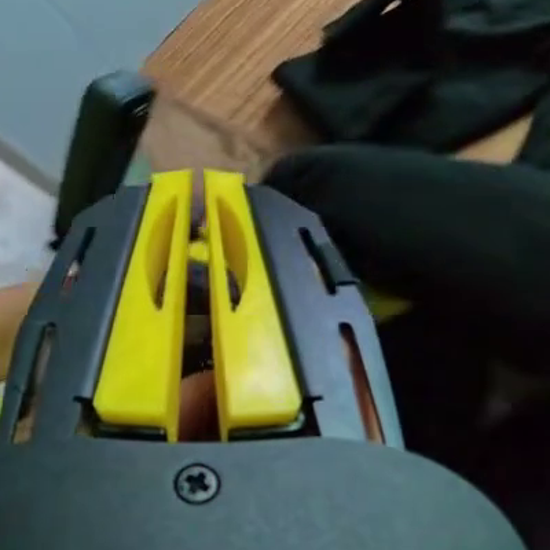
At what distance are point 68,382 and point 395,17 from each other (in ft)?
1.612

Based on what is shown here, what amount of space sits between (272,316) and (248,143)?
445 millimetres

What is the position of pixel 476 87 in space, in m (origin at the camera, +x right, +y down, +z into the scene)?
(0.221, -0.182, 0.347)

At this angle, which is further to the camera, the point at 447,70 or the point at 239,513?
the point at 447,70

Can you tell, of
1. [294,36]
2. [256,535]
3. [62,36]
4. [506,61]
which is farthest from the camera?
[62,36]

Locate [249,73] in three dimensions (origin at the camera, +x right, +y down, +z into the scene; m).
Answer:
(-0.032, -0.309, 0.538)

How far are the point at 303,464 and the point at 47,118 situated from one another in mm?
1346

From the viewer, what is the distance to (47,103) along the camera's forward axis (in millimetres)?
1009

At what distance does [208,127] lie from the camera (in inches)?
21.05

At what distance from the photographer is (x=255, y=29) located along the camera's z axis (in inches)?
22.56

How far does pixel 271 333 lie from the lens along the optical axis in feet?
0.252

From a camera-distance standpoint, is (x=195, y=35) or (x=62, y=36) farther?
(x=62, y=36)

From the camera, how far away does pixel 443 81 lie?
36.5 centimetres

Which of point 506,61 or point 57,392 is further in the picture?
point 506,61

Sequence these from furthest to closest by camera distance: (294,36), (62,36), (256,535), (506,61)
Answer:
(62,36), (294,36), (506,61), (256,535)

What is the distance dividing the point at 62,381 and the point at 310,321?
0.161 feet

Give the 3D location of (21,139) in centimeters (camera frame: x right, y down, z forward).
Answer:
(-83.6, -42.3, 102.2)

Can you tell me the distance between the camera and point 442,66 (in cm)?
36.8

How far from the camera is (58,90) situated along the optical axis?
3.294ft

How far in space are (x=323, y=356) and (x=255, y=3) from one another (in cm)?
74.3

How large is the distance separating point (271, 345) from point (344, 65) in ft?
1.441

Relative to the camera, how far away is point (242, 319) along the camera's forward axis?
0.078 meters

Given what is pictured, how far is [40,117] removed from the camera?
3.351 ft
